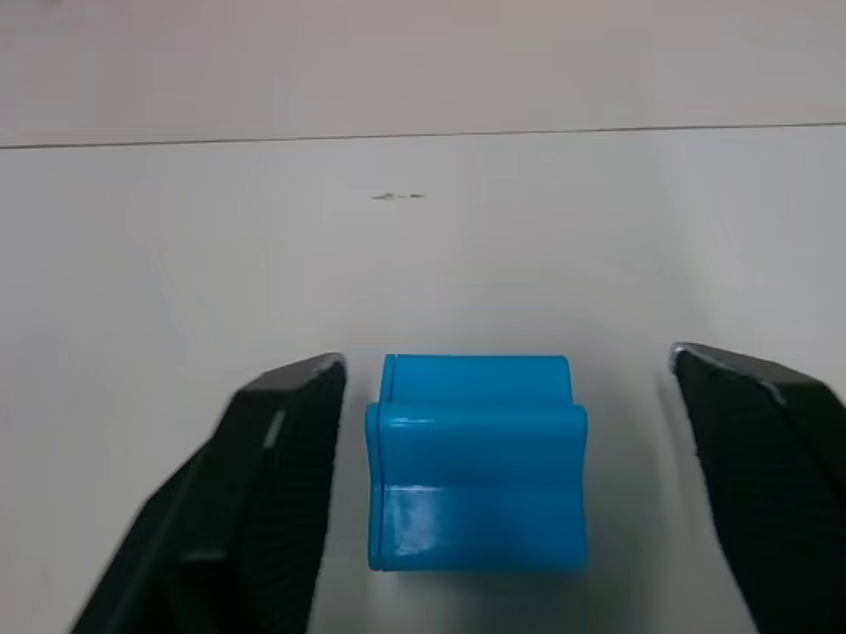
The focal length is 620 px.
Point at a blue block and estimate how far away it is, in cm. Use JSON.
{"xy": [476, 438], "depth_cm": 8.5}
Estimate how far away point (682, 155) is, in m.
0.148
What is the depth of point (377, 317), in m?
0.127
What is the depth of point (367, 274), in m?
0.132
